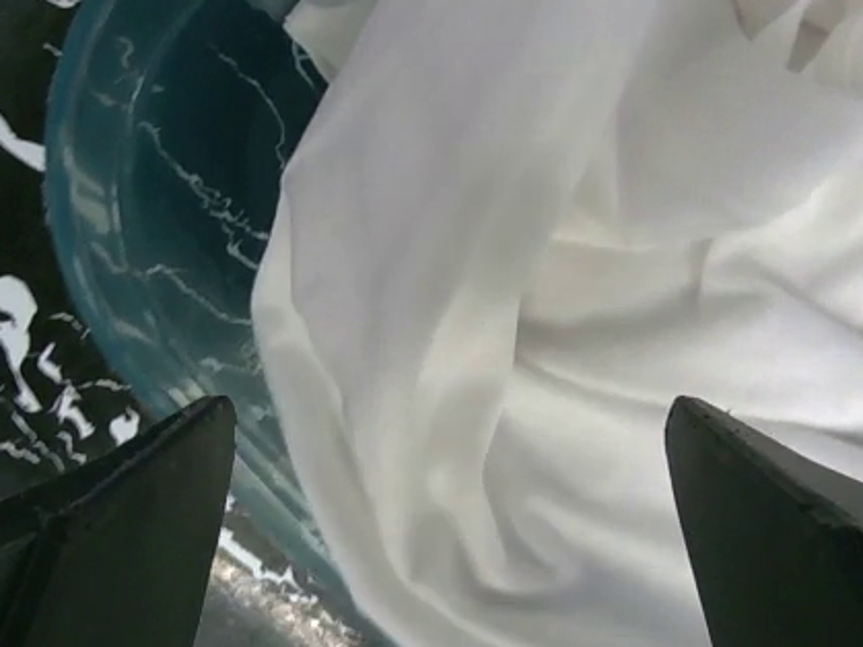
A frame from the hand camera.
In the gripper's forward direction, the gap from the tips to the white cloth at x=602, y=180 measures 0.048 metres.
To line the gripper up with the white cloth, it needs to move 0.032 metres right.
